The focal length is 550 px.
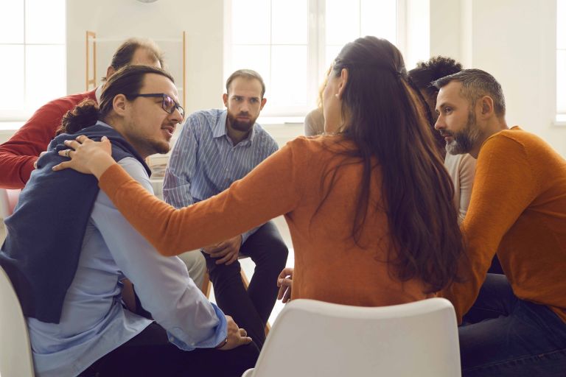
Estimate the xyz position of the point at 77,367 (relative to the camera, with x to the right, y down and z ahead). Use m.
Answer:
(-0.45, 0.40, 1.21)

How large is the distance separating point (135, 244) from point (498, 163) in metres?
0.88

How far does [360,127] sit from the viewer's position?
3.68ft

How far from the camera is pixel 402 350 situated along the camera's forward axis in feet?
2.93

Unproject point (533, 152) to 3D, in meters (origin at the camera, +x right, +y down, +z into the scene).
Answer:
(0.62, -0.09, 1.36)

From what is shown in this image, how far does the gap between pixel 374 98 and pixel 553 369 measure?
814mm

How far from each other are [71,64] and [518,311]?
4420 millimetres

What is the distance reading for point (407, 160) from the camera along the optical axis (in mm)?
1101

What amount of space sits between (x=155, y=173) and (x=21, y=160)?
6.67 ft

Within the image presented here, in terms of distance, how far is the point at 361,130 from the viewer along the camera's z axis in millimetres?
1119

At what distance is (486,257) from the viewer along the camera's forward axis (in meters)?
1.29

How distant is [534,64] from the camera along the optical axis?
509cm

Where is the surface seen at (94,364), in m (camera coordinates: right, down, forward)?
(-0.43, 0.40, 1.25)

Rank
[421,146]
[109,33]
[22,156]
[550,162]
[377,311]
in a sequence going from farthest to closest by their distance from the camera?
[109,33] > [22,156] > [550,162] > [421,146] > [377,311]

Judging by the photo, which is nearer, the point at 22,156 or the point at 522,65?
the point at 22,156

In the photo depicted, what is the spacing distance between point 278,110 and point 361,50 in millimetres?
4455

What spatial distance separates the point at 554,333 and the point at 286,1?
4722mm

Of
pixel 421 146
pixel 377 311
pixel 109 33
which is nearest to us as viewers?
pixel 377 311

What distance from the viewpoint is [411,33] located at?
5.57 m

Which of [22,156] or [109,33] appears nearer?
[22,156]

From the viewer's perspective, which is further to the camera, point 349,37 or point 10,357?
point 349,37

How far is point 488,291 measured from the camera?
169cm

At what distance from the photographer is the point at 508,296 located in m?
1.64
